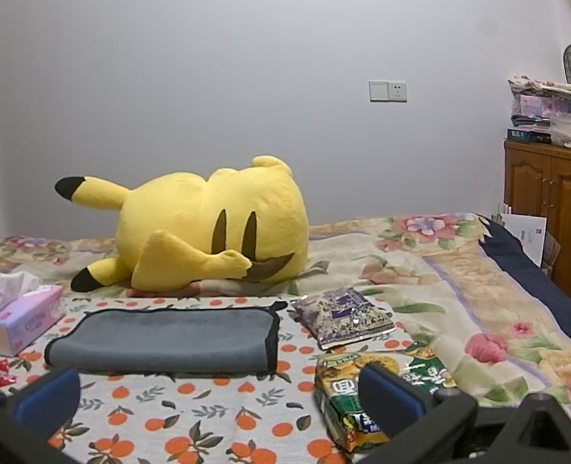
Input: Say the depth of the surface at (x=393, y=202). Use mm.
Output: ~1894 mm
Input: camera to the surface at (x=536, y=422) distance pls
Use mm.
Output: ~76 mm
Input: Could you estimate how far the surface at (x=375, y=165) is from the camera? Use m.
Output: ~1.853 m
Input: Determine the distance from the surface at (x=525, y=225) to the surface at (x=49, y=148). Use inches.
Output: ~86.4 in
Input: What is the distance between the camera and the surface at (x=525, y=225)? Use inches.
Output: ~62.4 in
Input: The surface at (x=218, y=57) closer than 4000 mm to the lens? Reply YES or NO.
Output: YES
